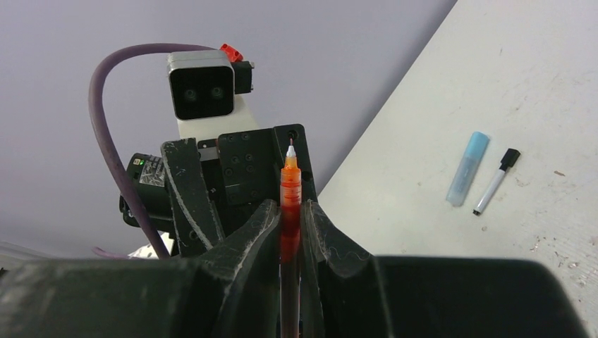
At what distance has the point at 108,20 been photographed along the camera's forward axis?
0.504m

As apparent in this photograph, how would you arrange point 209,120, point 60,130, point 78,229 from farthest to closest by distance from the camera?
point 78,229 → point 60,130 → point 209,120

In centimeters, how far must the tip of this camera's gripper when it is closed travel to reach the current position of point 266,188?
6.8

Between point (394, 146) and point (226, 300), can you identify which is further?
point (394, 146)

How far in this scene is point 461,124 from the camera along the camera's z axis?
1.700ft

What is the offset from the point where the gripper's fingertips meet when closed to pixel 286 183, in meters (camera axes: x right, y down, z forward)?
(-0.002, -0.011, -0.009)

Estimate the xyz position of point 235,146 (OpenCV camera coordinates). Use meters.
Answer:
(-0.042, -0.015, 0.210)

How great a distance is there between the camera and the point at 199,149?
204 mm

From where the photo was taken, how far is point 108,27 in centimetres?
50.8

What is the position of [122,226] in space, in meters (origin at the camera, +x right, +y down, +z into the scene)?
(-0.367, 0.122, 0.639)

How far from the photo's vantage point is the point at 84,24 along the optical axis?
49.6 centimetres

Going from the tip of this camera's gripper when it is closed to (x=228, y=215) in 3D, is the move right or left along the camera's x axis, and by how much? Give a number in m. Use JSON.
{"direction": "left", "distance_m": 0.043}

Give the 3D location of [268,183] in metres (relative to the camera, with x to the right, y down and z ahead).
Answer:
(-0.020, 0.010, 0.216)

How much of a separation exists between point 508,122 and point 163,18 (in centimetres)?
58.6

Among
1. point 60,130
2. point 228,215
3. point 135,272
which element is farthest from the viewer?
point 60,130

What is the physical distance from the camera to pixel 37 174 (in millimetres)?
555

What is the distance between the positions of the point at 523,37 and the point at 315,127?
408 mm

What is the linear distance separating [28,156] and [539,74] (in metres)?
0.855

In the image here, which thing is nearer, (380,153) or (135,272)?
(135,272)

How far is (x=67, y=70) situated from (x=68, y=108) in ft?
0.214

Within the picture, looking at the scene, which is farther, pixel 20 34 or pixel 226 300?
pixel 20 34

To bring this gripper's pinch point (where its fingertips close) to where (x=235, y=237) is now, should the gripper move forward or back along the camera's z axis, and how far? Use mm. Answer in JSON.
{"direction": "back", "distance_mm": 54}

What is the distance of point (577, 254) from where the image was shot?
326 mm

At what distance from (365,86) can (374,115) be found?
0.074 m

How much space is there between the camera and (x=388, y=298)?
0.031 meters

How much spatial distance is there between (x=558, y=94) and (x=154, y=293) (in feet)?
1.809

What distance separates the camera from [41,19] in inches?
18.77
